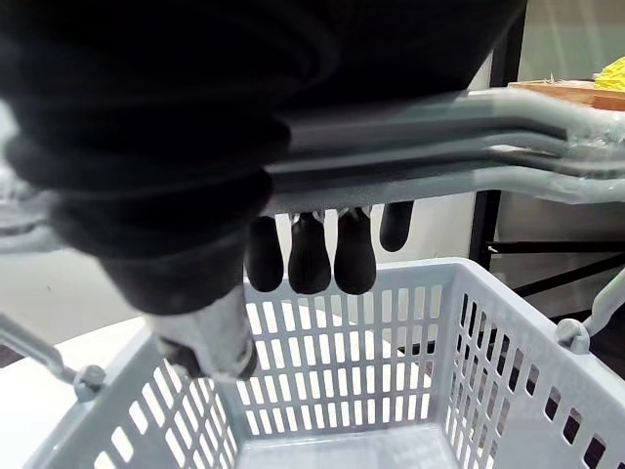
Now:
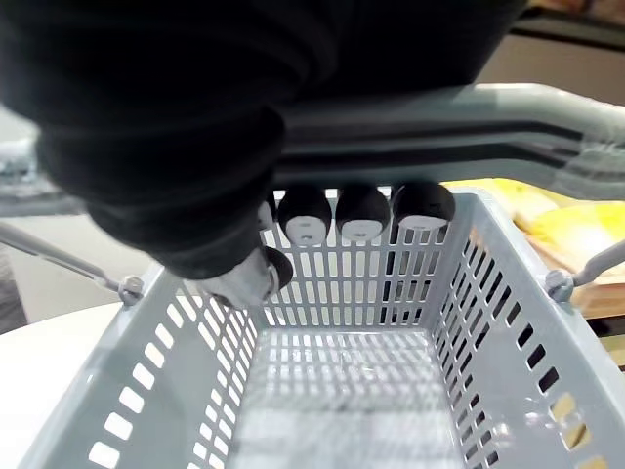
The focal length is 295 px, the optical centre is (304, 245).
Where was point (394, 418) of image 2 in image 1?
out of view
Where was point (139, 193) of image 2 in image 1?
on the gripper
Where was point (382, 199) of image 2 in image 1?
moved
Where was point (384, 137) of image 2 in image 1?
on the gripper
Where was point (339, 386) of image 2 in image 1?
out of view
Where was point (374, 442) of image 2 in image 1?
out of view
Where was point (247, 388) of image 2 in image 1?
out of view
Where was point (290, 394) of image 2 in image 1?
out of view
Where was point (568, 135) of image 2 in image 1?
on the gripper
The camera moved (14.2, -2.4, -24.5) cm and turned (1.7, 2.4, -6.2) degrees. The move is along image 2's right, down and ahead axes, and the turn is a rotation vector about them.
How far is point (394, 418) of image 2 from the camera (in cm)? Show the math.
Same point in image 1: out of view, so can't triangulate
Depth by eye ≈ 29.9 cm
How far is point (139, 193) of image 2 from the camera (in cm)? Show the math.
Same point in image 1: it moves with the camera, so can't triangulate
Depth by eye ≈ 5.1 cm
